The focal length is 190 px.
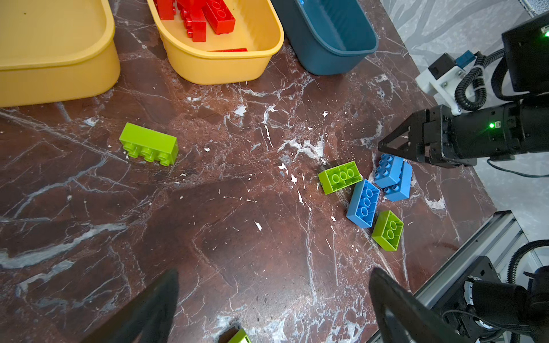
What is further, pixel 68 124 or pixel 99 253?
pixel 68 124

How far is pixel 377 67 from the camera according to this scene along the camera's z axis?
0.47m

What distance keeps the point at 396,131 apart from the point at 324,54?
0.546 feet

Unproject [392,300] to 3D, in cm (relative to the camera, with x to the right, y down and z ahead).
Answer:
(4.7, 4.8, 7.6)

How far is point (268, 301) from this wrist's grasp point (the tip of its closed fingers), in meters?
0.16

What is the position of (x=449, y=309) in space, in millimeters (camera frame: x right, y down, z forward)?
(280, 207, 307)

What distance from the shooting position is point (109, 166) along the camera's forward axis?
8.14 inches

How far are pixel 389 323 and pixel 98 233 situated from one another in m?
0.24

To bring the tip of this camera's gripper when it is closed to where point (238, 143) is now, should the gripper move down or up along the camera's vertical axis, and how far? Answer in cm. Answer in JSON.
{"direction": "up", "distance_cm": 8.7}

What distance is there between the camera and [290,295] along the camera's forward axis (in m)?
0.23

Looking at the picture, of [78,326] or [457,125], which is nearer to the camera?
[78,326]

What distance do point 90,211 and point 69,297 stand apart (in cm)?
7.0

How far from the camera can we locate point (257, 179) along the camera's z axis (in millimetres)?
265

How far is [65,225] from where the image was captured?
0.18m

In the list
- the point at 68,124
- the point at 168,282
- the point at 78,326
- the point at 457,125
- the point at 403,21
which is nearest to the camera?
the point at 168,282

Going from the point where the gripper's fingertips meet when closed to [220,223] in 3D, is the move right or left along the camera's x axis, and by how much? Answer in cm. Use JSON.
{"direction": "left", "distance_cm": 6.3}

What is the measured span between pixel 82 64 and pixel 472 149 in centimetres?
43.3

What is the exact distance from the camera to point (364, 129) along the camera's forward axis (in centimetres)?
38.1

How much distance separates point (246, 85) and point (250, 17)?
115mm

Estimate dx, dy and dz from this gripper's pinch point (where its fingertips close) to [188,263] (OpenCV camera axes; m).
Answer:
(-0.090, 0.042, 0.113)

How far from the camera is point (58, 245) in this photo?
17.4 cm

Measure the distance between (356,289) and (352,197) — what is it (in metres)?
0.12

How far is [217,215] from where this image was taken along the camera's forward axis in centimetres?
23.2

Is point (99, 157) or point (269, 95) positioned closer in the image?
point (99, 157)

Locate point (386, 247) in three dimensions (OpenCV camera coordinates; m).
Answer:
(0.173, 0.111, 0.296)

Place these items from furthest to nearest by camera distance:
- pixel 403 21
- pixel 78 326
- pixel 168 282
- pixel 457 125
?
pixel 403 21 → pixel 457 125 → pixel 78 326 → pixel 168 282

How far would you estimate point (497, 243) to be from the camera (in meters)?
0.42
